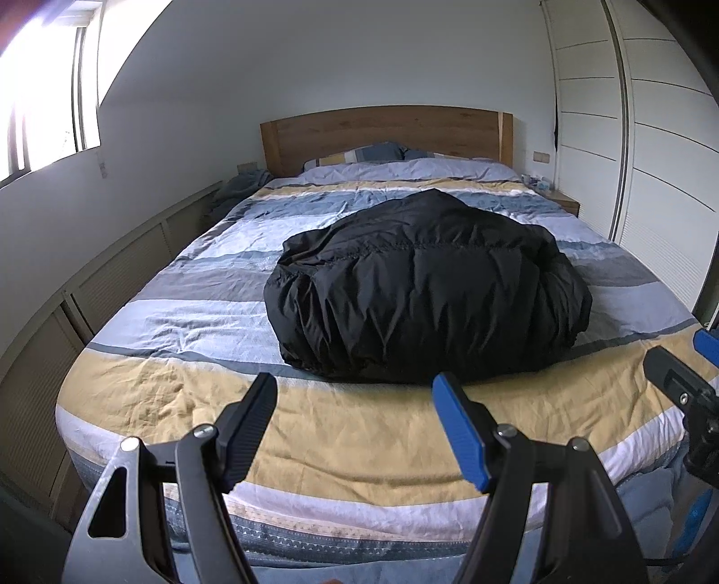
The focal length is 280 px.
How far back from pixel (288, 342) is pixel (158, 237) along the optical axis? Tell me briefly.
888 millimeters, approximately.
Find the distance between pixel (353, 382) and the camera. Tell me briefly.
The camera is 364 millimeters from pixel (353, 382).
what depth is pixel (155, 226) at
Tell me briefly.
1211 millimeters or so.
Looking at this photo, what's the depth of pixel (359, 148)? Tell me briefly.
Depth: 1648 millimeters.
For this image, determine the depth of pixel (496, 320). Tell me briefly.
Close to 297 millimeters.
